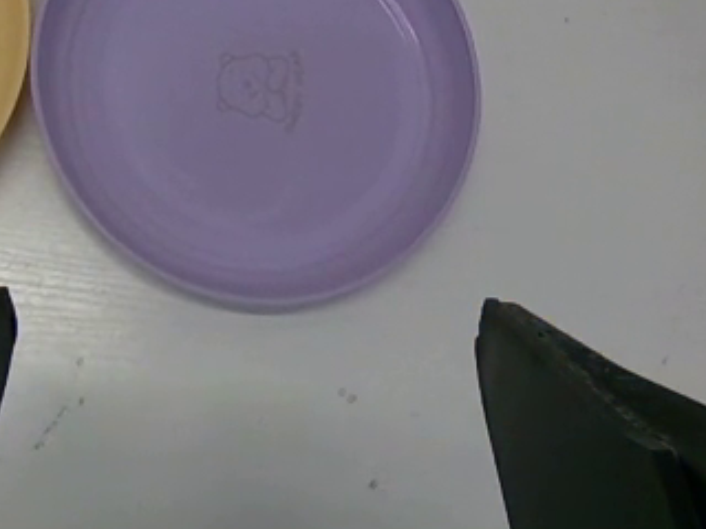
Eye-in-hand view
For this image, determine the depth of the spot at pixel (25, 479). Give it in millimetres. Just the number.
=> 346
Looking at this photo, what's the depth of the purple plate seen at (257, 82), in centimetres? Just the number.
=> 39.2
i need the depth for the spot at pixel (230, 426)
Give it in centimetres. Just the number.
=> 37.4
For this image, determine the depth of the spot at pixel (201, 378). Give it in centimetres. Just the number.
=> 37.2
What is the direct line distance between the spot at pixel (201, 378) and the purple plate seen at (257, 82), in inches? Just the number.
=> 5.3
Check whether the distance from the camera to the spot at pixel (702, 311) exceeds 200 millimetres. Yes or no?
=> yes
